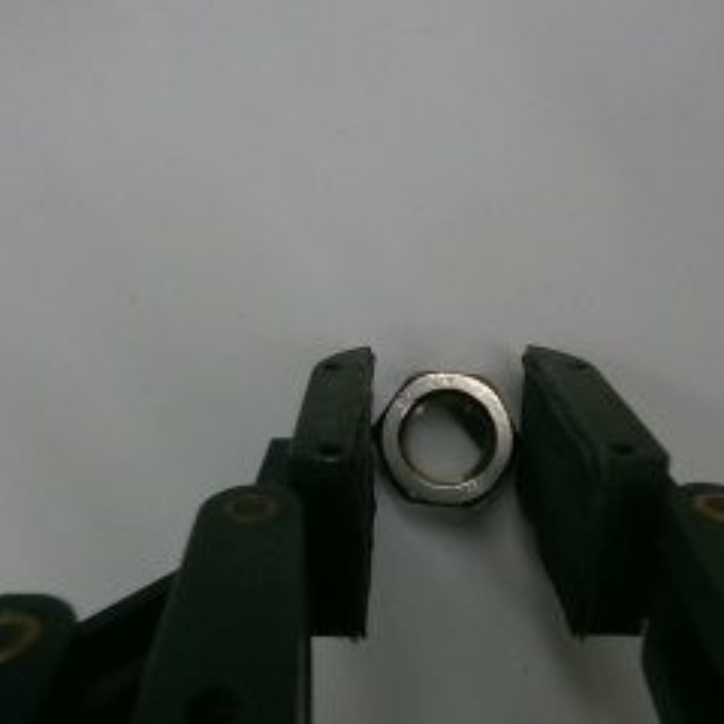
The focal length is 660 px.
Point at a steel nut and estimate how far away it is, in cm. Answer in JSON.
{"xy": [450, 390], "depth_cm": 9.0}
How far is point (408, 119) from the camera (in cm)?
12.3
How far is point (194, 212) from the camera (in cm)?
12.4
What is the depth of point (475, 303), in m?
0.116
